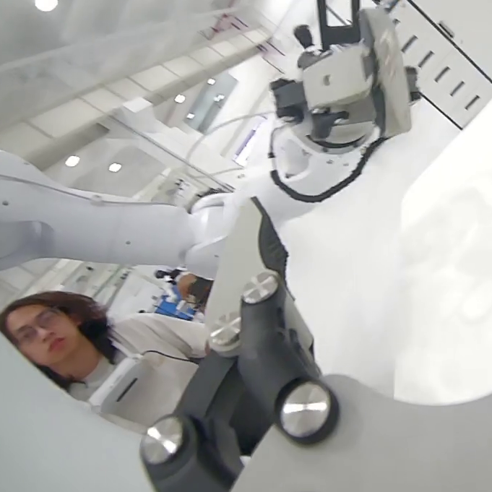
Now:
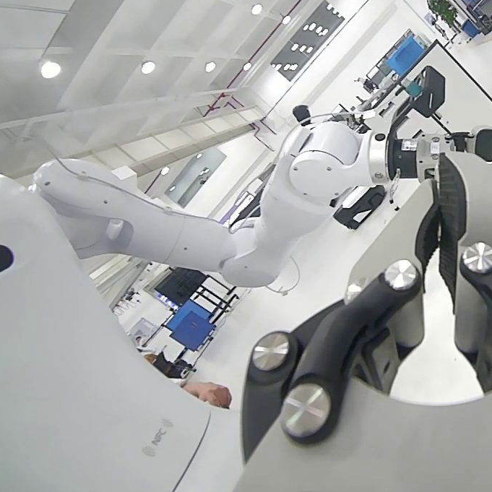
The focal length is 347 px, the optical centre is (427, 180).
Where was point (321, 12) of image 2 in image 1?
out of view
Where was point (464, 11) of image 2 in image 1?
out of view
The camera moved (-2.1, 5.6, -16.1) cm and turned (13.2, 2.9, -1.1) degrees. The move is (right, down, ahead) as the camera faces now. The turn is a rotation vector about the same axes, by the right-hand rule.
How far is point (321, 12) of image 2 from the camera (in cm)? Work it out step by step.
Same point in image 1: out of view, so can't triangulate
Estimated depth: about 605.9 cm
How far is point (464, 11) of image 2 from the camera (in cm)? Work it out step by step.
Same point in image 1: out of view, so can't triangulate
Estimated depth: about 615.4 cm
